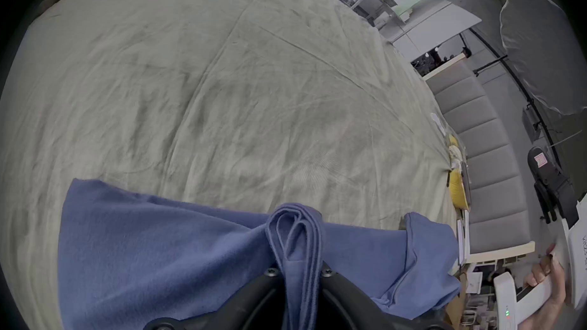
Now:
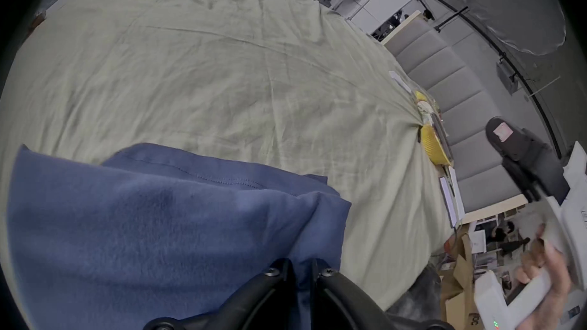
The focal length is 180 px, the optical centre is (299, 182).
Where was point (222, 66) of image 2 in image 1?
[338, 103]
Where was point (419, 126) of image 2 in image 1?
[448, 170]
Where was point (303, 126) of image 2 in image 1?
[388, 171]
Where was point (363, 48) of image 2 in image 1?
[413, 87]
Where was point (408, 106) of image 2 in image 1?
[443, 150]
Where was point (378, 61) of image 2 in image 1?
[423, 102]
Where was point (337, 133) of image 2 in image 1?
[404, 179]
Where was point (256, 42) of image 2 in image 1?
[353, 79]
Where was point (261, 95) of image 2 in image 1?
[366, 140]
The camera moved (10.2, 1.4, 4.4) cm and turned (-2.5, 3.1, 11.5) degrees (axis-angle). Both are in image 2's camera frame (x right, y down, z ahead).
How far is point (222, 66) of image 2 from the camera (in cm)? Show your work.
Match in image 1: (338, 103)
Lens distortion: too large to triangulate
Depth ≈ 16.2 cm
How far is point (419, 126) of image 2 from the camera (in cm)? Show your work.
Match in image 1: (448, 170)
Lens distortion: too large to triangulate
Depth ≈ 49.2 cm
